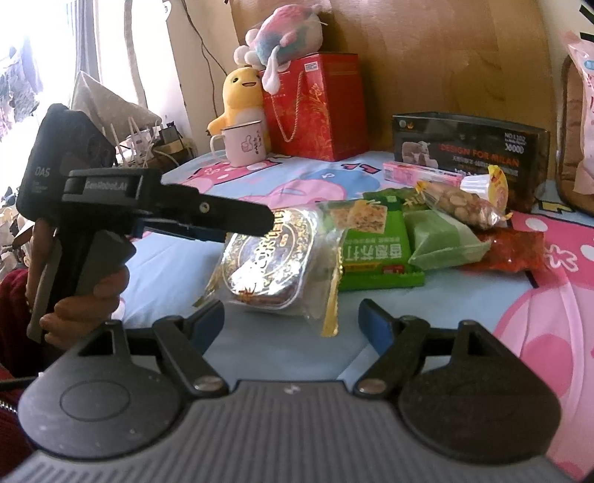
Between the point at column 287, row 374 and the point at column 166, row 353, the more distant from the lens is the point at column 287, row 374.
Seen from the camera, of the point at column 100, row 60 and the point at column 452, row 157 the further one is the point at column 100, row 60.
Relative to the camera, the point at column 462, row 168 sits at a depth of 25.8cm.
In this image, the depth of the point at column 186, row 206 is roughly 12.6cm.
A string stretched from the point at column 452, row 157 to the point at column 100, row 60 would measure 192.0cm.
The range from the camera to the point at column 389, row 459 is 3.5cm.
